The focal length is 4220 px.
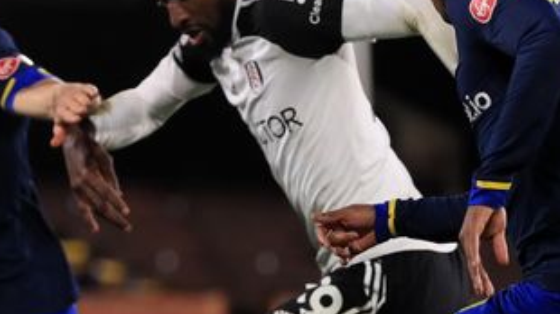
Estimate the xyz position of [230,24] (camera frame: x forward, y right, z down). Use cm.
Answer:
(1126, -13, -35)

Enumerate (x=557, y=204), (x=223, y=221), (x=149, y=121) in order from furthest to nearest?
(x=223, y=221) > (x=149, y=121) > (x=557, y=204)

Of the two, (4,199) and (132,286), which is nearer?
(4,199)

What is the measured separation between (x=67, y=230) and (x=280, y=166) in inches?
1510

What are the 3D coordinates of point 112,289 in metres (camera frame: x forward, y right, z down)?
(47.87, -1.90, 1.51)

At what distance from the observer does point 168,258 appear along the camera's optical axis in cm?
5397

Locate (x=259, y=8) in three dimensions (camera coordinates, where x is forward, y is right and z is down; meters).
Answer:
(11.03, -0.05, -0.39)

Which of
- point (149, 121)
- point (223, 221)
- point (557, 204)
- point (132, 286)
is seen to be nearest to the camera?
point (557, 204)

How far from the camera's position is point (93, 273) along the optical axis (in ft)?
159

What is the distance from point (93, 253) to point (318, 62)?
39.4 m

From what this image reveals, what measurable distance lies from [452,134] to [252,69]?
176 ft

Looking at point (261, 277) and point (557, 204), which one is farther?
point (261, 277)

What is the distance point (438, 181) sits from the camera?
6188 centimetres

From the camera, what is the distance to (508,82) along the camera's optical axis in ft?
31.0

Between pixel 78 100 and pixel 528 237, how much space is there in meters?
1.63

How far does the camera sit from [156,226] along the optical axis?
183 feet

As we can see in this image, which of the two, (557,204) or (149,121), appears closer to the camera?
(557,204)

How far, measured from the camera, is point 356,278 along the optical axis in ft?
36.4

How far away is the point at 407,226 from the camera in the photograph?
988 cm

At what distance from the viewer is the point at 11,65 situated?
38.9 feet

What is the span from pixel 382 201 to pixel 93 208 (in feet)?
2.94

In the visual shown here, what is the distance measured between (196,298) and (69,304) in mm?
36084

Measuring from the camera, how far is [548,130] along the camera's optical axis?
9212mm
